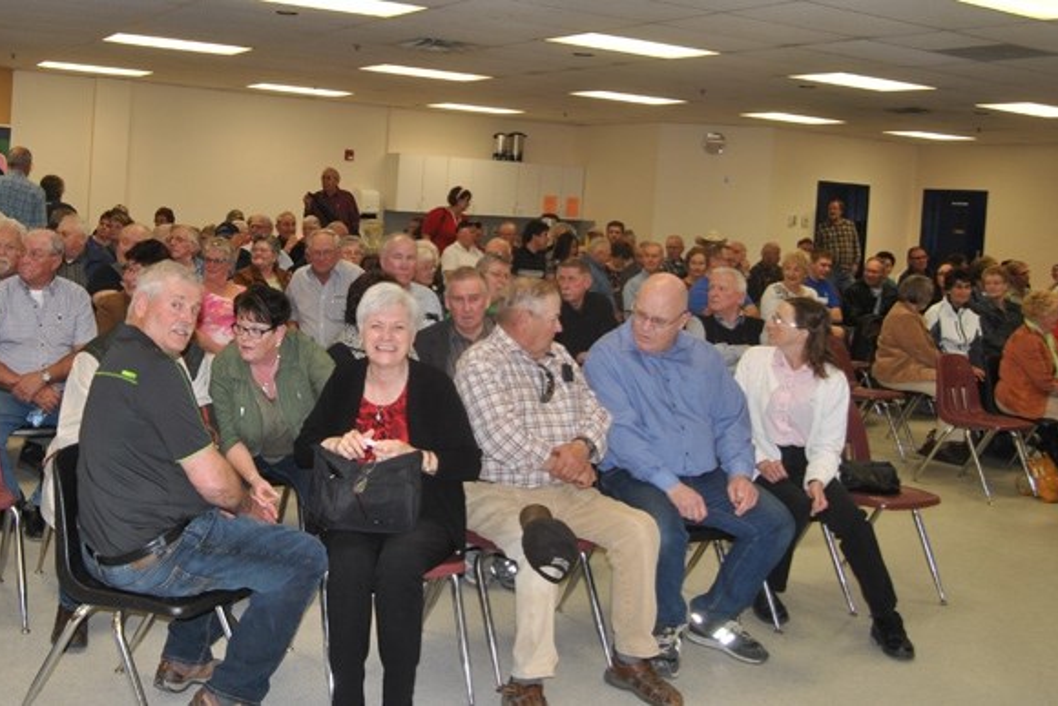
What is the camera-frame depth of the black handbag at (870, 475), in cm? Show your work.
Edges: (840, 476), (901, 480)
True span across the line of sight ~ 24.5 cm
Span in the image = sqrt((901 - 840)**2 + (480 - 476)**2) = 61 px
Focal length ~ 1280 px
Depth = focal length * true span / span in the image = 1280 * 24.5 / 61 = 514.1 cm
